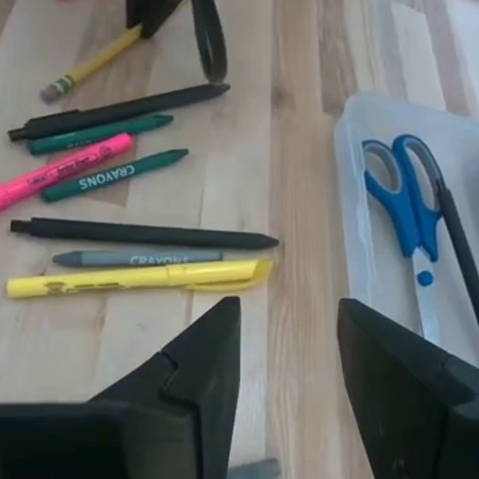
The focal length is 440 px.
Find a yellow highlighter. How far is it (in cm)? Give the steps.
Pixel: (219, 275)
Edge pixels: (7, 287), (268, 274)
Size in pixels = √((268 − 7)² + (287 − 274)²) = 261 px
Actual size ≈ 13.3 cm
Depth = focal length × actual size ÷ size in pixels = 440 × 13.3 ÷ 261 = 22.4 cm
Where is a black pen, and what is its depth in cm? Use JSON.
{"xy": [57, 123], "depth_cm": 24.5}
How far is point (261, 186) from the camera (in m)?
0.287
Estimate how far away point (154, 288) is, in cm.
23.4
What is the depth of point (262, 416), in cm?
22.6
